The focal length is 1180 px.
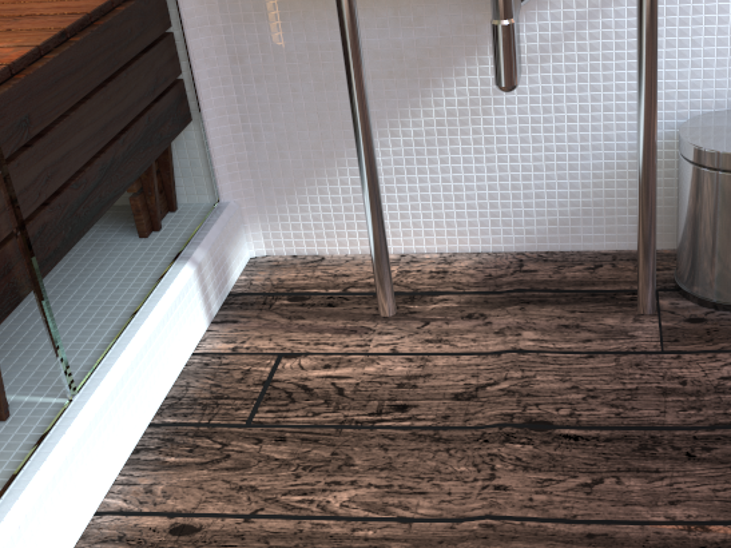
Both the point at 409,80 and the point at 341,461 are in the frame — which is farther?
the point at 409,80

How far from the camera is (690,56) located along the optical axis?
1.93 meters

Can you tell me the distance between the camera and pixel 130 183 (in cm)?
178

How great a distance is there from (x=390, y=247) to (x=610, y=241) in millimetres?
405

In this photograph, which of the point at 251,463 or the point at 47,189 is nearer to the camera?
the point at 47,189

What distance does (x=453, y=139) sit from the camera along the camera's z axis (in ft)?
6.81

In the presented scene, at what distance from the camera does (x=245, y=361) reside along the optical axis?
1907 mm

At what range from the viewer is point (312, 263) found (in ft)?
7.26

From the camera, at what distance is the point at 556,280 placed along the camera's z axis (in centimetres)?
205

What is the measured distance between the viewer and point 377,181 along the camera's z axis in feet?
5.88

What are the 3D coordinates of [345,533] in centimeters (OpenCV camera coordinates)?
(-2, 33, 149)

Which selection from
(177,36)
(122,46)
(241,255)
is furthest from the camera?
(241,255)

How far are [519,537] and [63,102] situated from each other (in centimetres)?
81

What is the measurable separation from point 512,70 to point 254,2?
0.53 m

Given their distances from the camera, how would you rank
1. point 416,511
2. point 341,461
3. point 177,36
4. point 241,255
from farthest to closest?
point 241,255
point 177,36
point 341,461
point 416,511

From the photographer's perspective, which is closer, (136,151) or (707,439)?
(707,439)

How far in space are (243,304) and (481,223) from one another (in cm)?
45

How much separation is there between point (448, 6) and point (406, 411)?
0.69 metres

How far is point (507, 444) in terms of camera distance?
162 cm

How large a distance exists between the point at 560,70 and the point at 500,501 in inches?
31.6

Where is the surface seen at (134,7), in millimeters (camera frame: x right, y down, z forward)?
(-347, -402, 1820)

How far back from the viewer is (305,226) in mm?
2219

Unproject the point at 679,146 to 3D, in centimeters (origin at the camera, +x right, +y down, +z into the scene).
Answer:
(50, -20, 185)
